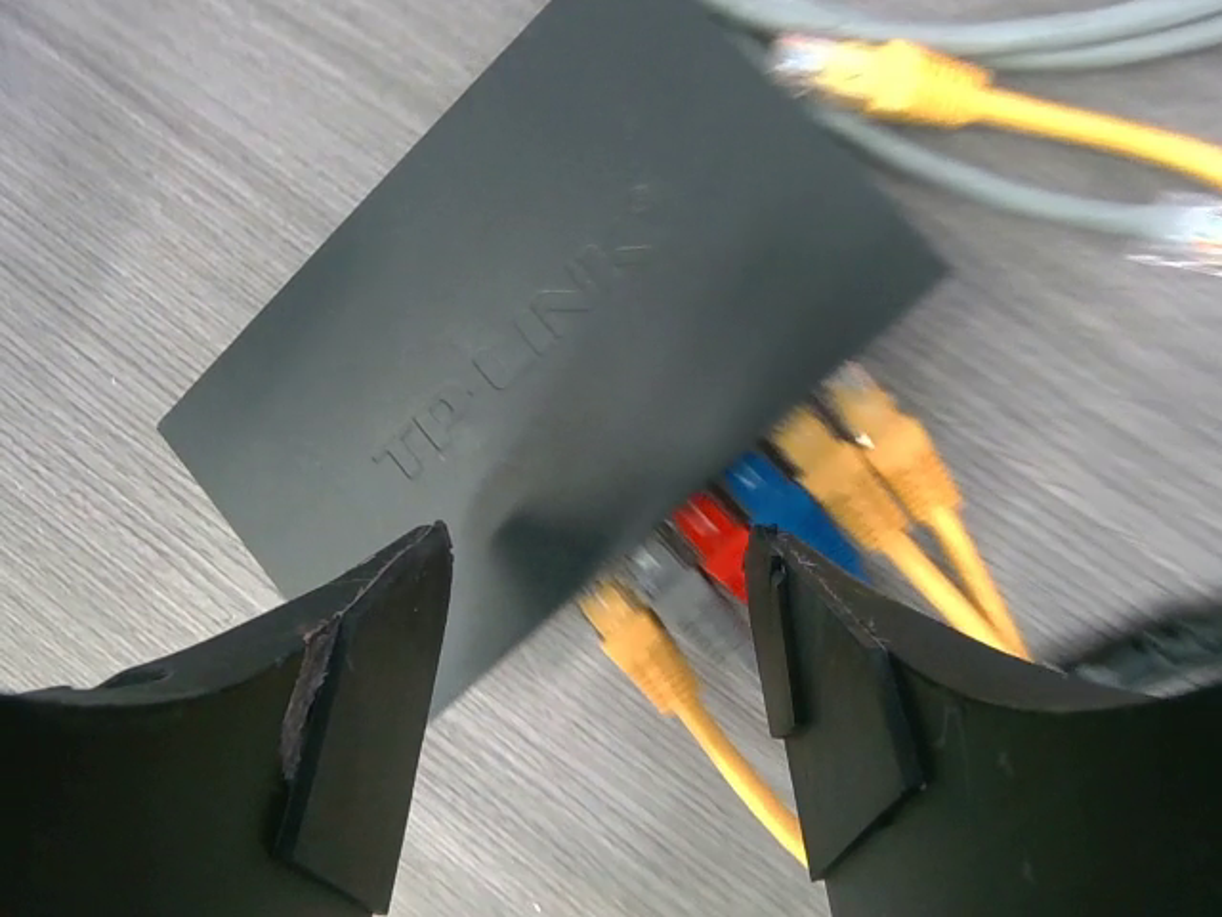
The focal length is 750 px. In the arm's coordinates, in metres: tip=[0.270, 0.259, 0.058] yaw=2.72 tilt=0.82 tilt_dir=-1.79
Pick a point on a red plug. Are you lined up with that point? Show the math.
Red plug: pixel (715, 533)
Where the gripper would land, going straight down: (610, 538)
Error right in the image ≈ 0.021 m
Error up in the image ≈ 0.000 m
Image right, in the arm's axes = (cos(yaw), sin(yaw)) = (cos(2.72), sin(2.72)) = (-0.912, 0.409)
Image up, in the arm's axes = (-sin(yaw), cos(yaw)) = (-0.409, -0.912)
Move = error right × image right + error up × image up = 0.021 × (-0.912, 0.409) + 0.000 × (-0.409, -0.912) = (-0.019, 0.009) m
Goal = tip + move = (0.270, 0.259) + (-0.019, 0.009) = (0.251, 0.268) m
Distance to move = √((-0.019)² + 0.009²) = 0.021 m
Lined up (within 0.02 m)? 0.021 ≥ 0.02, so no
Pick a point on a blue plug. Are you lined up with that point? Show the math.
Blue plug: pixel (766, 495)
Where the gripper would land, going straight down: (610, 538)
Error right in the image ≈ 0.032 m
Error up in the image ≈ 0.010 m
Image right, in the arm's axes = (cos(yaw), sin(yaw)) = (cos(2.72), sin(2.72)) = (-0.912, 0.409)
Image up, in the arm's axes = (-sin(yaw), cos(yaw)) = (-0.409, -0.912)
Move = error right × image right + error up × image up = 0.032 × (-0.912, 0.409) + 0.010 × (-0.409, -0.912) = (-0.033, 0.004) m
Goal = tip + move = (0.270, 0.259) + (-0.033, 0.004) = (0.237, 0.263) m
Distance to move = √((-0.033)² + 0.004²) = 0.033 m
Lined up (within 0.02 m)? 0.033 ≥ 0.02, so no
